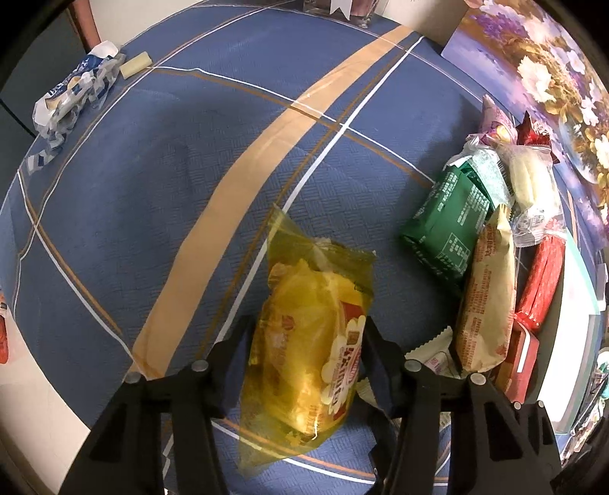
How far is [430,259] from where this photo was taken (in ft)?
0.416

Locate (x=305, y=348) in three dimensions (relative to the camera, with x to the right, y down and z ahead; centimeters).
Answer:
(0.1, 3.3, 8.4)

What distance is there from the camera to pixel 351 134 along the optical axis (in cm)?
15.4

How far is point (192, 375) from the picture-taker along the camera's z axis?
0.227 ft

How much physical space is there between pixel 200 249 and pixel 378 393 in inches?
4.63

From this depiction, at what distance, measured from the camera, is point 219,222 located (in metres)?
0.132

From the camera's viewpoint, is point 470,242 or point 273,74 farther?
point 273,74

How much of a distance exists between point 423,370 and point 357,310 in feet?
0.121

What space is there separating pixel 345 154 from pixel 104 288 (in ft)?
0.630

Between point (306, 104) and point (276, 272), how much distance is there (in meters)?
0.142

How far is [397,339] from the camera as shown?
0.428ft

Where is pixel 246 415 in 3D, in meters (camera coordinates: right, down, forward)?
(-0.026, 0.071, 0.089)

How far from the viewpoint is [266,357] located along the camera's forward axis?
91 millimetres

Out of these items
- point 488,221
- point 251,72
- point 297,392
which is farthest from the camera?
point 251,72

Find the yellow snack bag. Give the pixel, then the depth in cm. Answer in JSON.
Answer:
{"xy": [312, 335], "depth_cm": 8.5}

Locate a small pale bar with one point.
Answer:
[136,65]

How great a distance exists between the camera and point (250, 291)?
0.127 meters

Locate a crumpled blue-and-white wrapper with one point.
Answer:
(72, 95)

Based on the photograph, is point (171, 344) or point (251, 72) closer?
point (171, 344)

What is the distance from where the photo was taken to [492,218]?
108 millimetres
